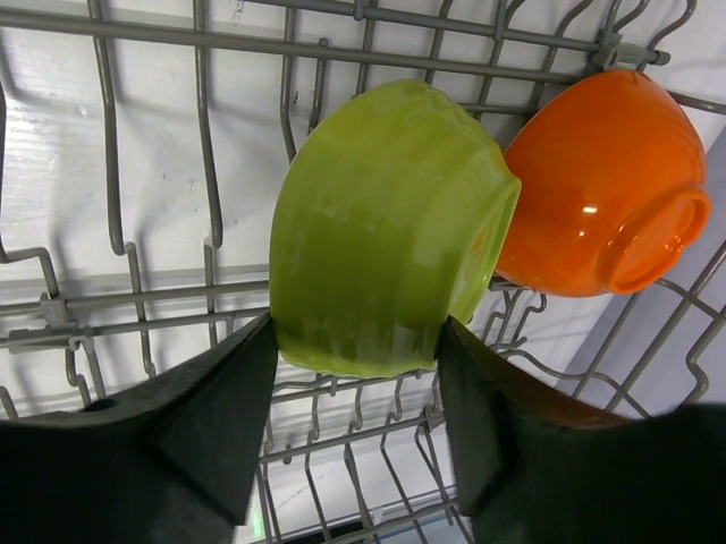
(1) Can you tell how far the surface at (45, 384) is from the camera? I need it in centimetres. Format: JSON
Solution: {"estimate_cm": 20.1}
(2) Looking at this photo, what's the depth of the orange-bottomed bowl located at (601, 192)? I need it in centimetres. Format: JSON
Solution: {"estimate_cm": 17.8}
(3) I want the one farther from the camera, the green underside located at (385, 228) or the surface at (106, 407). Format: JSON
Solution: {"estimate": "green underside located at (385, 228)"}
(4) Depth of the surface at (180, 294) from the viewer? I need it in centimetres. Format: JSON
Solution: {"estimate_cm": 19.4}
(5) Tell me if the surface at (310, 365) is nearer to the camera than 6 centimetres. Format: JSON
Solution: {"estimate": false}
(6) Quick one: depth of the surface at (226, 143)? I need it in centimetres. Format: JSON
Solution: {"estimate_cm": 16.8}
